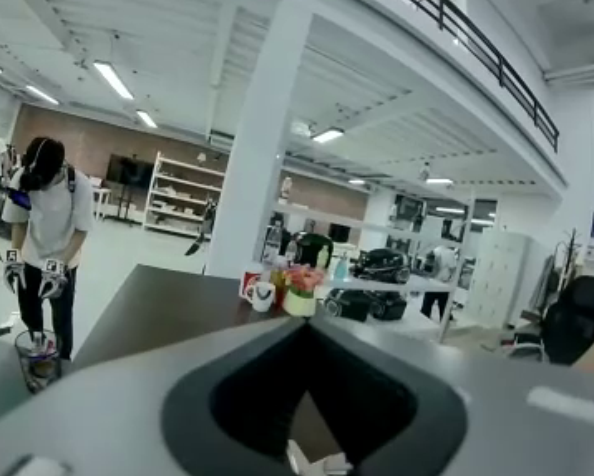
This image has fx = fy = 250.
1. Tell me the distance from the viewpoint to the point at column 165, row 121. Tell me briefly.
Approximately 4.18 m.
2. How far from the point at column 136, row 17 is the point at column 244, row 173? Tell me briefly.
Just about 2.00 m.
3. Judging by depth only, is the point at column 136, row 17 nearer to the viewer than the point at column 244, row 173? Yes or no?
no
